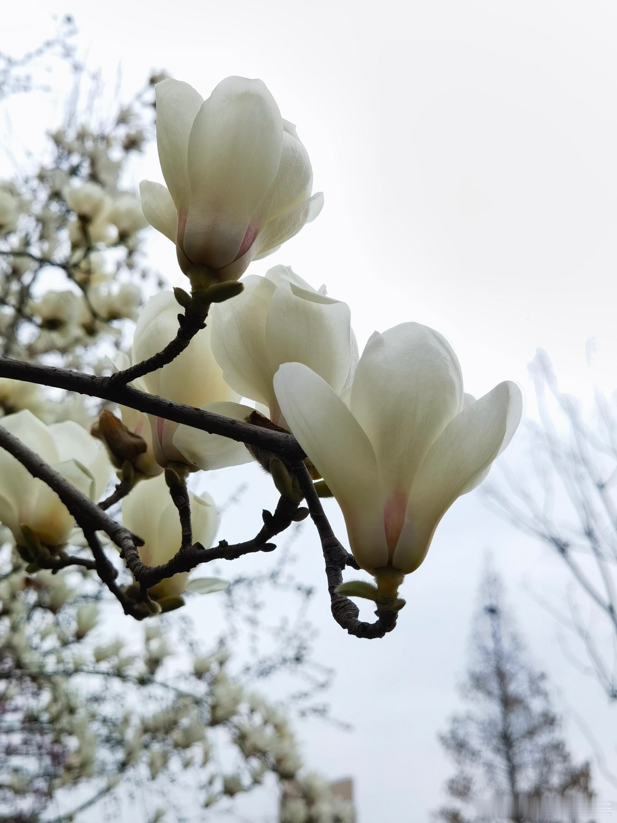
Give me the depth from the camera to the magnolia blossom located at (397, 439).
roughly 35.4 cm
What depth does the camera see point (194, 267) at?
roughly 38.9 cm
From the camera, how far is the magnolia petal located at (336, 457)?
roughly 35.0 cm
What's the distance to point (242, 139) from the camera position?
roughly 37.8 cm
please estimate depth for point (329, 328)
roughly 38.8 cm
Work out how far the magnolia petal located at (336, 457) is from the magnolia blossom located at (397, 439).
roughly 2.1 cm
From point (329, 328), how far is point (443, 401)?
roughly 5.6 cm
